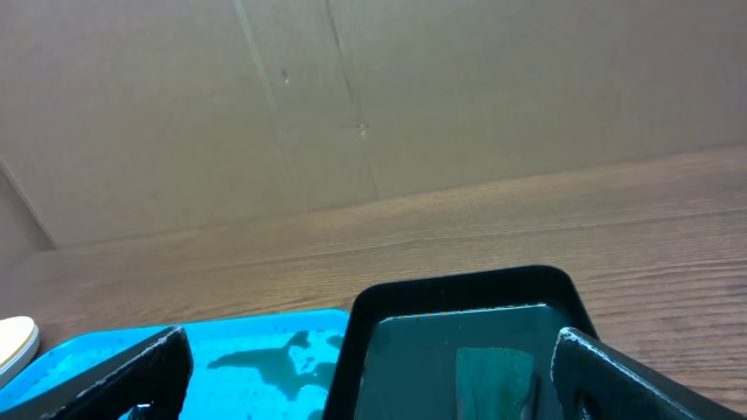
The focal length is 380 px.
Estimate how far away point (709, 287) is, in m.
0.317
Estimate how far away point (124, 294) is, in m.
0.587
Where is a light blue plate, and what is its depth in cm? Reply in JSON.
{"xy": [265, 356], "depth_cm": 37.3}
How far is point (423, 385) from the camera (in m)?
0.295
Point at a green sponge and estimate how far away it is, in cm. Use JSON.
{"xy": [494, 369], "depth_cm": 25.9}
